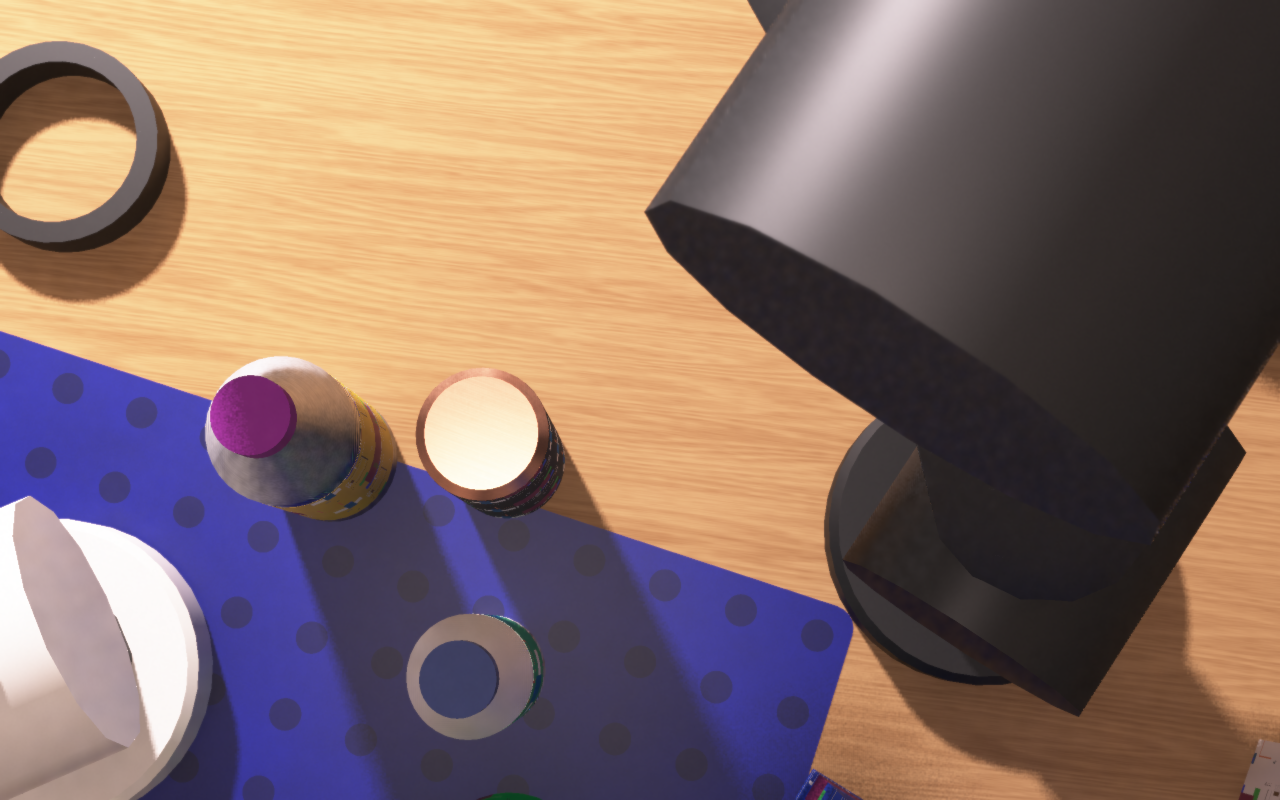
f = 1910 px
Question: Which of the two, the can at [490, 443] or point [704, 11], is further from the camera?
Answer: point [704, 11]

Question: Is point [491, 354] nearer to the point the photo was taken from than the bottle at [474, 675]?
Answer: No

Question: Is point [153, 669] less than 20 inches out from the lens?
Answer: No

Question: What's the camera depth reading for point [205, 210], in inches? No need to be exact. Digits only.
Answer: 36

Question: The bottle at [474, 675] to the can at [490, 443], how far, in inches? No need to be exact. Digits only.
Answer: 4

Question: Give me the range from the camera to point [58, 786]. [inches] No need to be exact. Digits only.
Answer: 33

